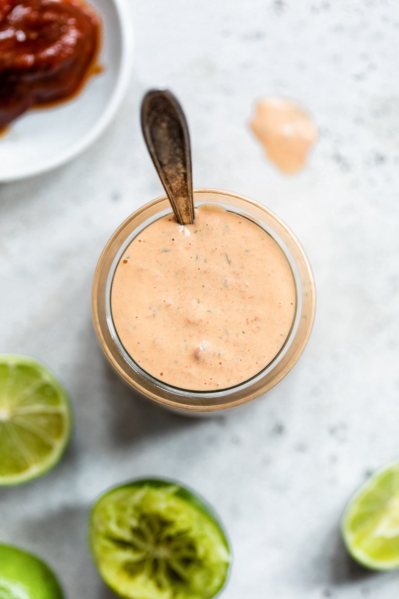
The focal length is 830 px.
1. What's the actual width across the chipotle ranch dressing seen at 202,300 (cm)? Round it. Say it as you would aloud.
seven centimetres
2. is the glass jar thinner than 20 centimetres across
yes
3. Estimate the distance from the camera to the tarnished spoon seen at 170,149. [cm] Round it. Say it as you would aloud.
twenty-seven centimetres
